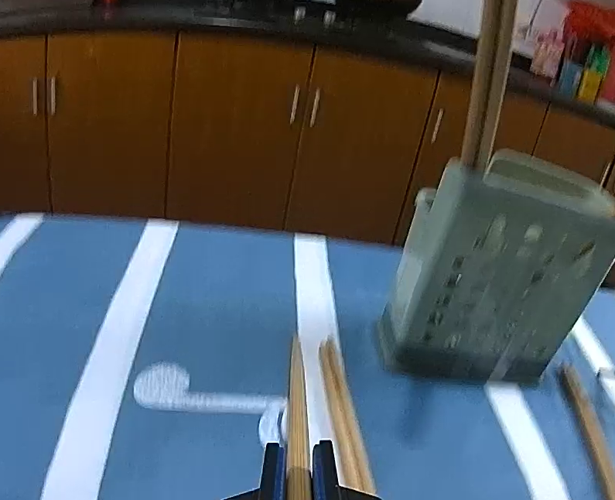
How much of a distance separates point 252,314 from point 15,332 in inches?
6.48

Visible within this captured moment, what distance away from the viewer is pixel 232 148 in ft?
4.527

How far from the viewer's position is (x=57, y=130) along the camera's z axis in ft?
4.105

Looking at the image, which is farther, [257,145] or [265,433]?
[257,145]

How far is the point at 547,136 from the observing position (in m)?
1.469

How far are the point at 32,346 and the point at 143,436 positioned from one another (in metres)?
0.103

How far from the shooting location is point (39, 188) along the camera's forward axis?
1329 millimetres

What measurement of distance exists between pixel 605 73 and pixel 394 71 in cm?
105.8

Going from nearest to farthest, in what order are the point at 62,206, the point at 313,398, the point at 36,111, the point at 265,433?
1. the point at 265,433
2. the point at 313,398
3. the point at 36,111
4. the point at 62,206

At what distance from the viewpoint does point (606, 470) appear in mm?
245

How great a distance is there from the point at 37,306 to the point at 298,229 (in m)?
1.270

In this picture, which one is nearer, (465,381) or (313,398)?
(313,398)

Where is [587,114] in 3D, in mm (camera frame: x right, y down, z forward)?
(972, -518, 1437)

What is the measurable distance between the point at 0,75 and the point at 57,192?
1.395ft

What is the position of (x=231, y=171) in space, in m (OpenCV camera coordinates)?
(-0.224, -0.239, 1.416)

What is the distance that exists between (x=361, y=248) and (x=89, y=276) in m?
0.239

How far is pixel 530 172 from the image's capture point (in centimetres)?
29.2

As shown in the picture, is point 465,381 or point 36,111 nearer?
point 465,381

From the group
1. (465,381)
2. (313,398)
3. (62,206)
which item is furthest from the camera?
(62,206)

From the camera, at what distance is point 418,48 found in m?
1.373

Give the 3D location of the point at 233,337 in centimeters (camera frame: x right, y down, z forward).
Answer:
(-4.8, 5.6, 30.6)

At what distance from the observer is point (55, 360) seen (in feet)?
0.839

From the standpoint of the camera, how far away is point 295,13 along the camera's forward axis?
4.471 ft
